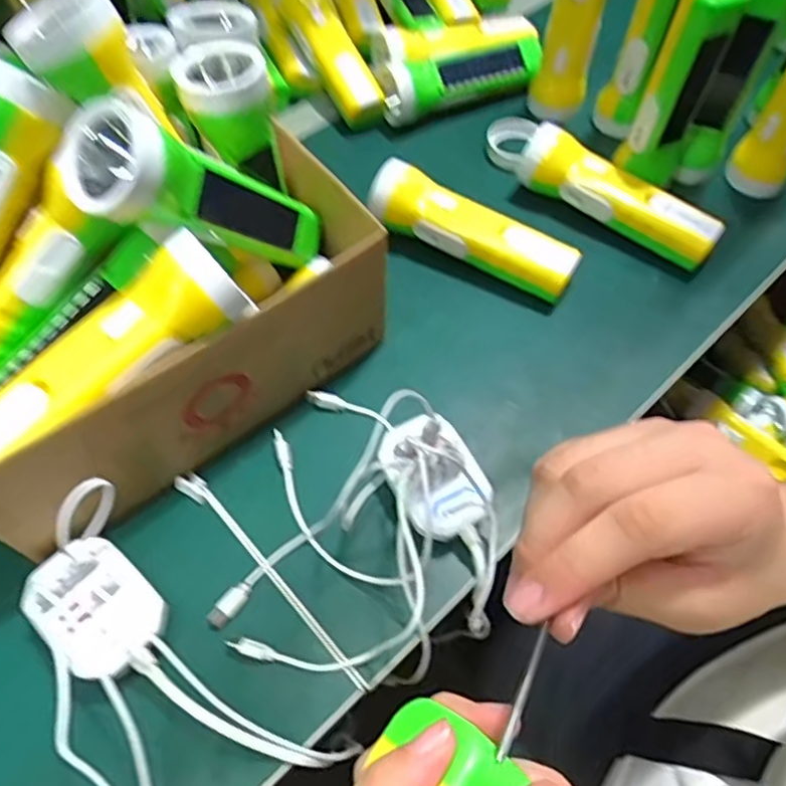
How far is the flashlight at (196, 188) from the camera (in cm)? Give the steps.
Opposite edges: (49, 161), (319, 221)
Physical span ~ 16.0 cm
Span in the image = sqrt((319 - 49)**2 + (221 - 161)**2) = 277 px
Focal length ~ 620 px
Distance from the camera = focal length * physical span / span in the image = 620 * 16.0 / 277 = 35.8 cm
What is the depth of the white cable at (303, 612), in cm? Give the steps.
Opposite edges: (181, 476), (372, 687)
Physical span ~ 17.0 cm
Span in the image = sqrt((372 - 181)**2 + (687 - 476)**2) = 285 px
Distance from the camera = focal length * physical span / span in the image = 620 * 17.0 / 285 = 37.0 cm
